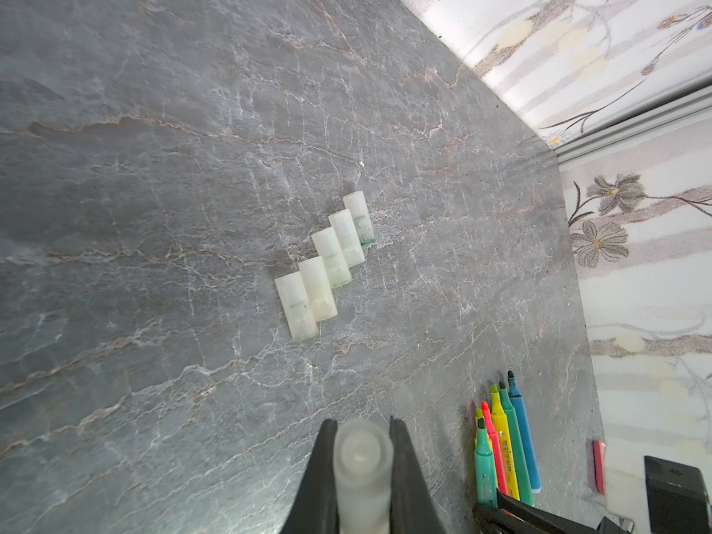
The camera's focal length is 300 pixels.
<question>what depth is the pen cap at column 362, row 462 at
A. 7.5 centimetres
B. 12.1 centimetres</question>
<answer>A. 7.5 centimetres</answer>
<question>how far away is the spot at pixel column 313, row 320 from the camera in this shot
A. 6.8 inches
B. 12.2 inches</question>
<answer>A. 6.8 inches</answer>
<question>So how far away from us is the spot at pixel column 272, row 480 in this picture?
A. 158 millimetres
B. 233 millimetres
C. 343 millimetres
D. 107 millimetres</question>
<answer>A. 158 millimetres</answer>
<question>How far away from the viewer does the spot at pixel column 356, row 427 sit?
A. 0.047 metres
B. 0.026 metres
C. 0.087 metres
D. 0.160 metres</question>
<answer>C. 0.087 metres</answer>
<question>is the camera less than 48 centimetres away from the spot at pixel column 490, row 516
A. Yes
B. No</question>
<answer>A. Yes</answer>
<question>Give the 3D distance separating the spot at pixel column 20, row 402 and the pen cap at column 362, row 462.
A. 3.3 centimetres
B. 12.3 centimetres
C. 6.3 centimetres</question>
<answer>B. 12.3 centimetres</answer>
